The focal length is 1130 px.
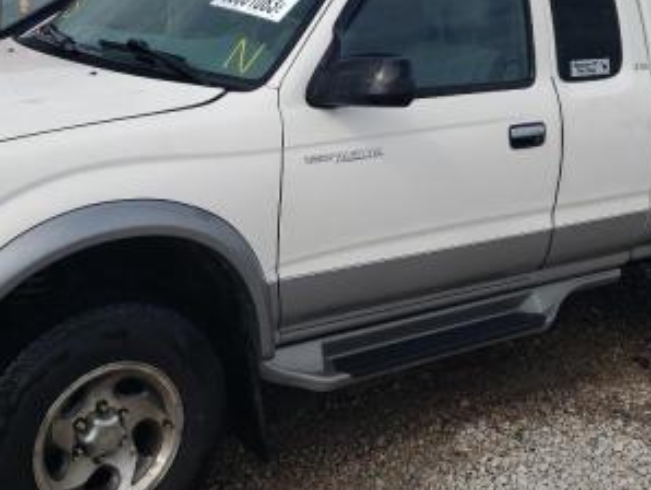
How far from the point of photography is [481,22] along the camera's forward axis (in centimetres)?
393

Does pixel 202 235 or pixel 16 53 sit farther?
pixel 16 53

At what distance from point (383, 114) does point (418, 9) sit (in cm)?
45

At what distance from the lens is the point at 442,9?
12.6 feet

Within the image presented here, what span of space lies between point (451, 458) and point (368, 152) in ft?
4.06

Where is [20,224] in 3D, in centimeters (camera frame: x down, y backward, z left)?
(-5, -286, 78)

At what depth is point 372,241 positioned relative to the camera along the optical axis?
3.63 m

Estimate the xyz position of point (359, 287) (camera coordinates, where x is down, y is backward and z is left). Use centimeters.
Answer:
(14, -367, -11)

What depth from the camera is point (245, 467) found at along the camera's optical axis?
12.9 feet

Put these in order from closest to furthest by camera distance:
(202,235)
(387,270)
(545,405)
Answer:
(202,235)
(387,270)
(545,405)

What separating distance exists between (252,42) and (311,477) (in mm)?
1487

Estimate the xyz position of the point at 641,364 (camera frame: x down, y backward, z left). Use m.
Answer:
(0.53, -5.09, -1.40)

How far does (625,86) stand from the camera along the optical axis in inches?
169

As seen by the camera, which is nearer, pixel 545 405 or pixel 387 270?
pixel 387 270

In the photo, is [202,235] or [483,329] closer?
[202,235]

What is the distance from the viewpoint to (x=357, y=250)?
3605 millimetres

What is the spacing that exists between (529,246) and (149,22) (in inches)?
62.1

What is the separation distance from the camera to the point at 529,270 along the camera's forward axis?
424cm

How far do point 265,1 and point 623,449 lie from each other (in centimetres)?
212

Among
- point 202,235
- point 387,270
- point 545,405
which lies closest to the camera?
point 202,235

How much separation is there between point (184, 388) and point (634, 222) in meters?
2.10

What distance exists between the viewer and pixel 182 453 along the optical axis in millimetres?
3316

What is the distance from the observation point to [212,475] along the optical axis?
3.83 m
